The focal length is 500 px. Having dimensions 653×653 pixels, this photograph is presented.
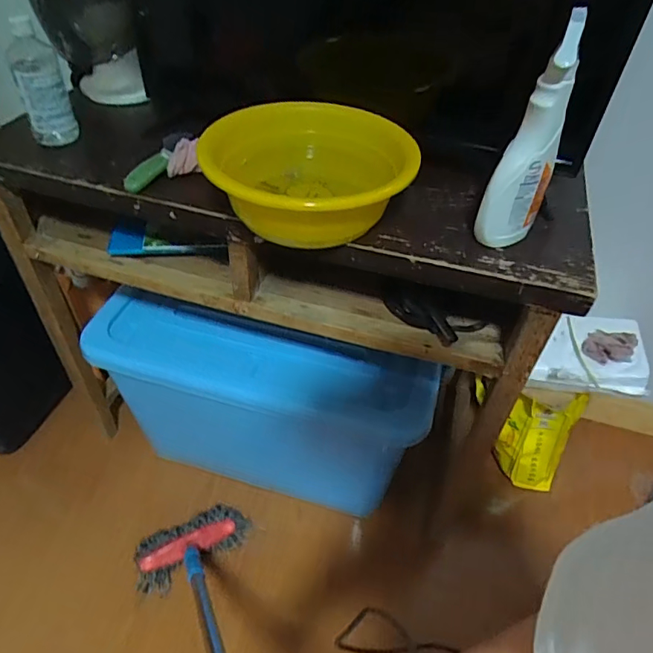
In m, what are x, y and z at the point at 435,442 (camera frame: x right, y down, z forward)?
(0.284, 0.303, 1.301)

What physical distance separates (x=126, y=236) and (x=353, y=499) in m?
0.753

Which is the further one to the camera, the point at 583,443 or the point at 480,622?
the point at 583,443

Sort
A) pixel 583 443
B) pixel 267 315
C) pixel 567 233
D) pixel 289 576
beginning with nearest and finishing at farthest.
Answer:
pixel 567 233, pixel 267 315, pixel 289 576, pixel 583 443

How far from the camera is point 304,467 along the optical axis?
1.115 metres

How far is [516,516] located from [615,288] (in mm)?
704

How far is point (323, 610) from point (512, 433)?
1.921ft

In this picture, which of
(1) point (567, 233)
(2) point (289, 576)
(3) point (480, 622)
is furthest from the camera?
(3) point (480, 622)

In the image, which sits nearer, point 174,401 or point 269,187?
point 269,187

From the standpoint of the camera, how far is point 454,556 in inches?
50.86

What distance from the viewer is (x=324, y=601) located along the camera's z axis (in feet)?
3.676

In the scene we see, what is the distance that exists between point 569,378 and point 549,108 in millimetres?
624

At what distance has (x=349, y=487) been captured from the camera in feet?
3.712

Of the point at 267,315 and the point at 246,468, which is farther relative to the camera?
the point at 246,468

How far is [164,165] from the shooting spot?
76.9 cm

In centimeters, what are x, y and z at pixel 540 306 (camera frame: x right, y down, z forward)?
(27.3, -2.5, 63.8)

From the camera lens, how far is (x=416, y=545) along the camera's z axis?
1.256 m

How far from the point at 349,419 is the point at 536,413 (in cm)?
48.8

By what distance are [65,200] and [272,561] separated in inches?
33.82

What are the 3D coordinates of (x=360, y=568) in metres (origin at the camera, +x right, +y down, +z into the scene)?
(0.080, 0.572, 1.181)

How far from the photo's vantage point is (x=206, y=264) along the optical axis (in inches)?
34.75

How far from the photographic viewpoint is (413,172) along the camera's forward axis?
59.0 centimetres

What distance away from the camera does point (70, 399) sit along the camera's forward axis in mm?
1332
